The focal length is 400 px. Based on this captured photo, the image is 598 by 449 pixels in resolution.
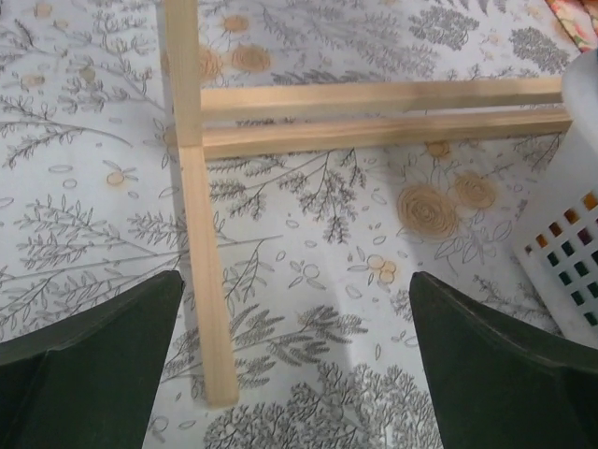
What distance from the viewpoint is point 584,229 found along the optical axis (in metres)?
0.17

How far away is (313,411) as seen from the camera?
17.4cm

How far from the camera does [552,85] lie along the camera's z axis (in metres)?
0.25

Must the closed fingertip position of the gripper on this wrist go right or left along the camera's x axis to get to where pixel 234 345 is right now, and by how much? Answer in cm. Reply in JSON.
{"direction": "left", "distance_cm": 2.9}

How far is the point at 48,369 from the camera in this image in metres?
0.07

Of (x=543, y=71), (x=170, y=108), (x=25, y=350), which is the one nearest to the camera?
(x=25, y=350)

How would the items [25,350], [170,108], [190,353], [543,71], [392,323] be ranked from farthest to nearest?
[543,71], [170,108], [392,323], [190,353], [25,350]

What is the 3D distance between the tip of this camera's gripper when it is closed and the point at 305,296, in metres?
0.05

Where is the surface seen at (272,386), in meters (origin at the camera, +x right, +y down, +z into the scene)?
(-0.012, 0.072, 0.177)

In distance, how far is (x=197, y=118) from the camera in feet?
0.63

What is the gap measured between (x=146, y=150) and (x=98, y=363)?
0.16 meters

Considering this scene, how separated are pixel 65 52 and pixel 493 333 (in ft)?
0.94

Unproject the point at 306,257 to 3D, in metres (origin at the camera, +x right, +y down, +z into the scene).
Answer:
(0.004, 0.017, 0.211)

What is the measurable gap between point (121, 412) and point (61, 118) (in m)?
0.19

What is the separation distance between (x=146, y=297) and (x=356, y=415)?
112 millimetres

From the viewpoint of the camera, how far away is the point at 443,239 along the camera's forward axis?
0.23 meters

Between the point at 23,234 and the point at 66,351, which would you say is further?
the point at 23,234

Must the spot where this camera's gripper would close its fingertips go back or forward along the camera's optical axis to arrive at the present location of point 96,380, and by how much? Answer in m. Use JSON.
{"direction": "back", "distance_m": 0.060}

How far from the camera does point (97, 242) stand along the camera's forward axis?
0.20 m

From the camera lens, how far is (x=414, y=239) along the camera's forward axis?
0.750ft

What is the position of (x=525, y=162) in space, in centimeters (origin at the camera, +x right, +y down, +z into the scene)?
(15.8, -4.3, 27.7)

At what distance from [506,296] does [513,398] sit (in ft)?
0.52

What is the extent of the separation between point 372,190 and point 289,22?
6.34 inches

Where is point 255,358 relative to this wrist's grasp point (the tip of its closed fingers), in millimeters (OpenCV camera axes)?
(-19, 41, 32)

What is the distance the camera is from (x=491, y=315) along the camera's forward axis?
0.10 meters

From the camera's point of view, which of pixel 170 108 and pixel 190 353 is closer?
pixel 190 353
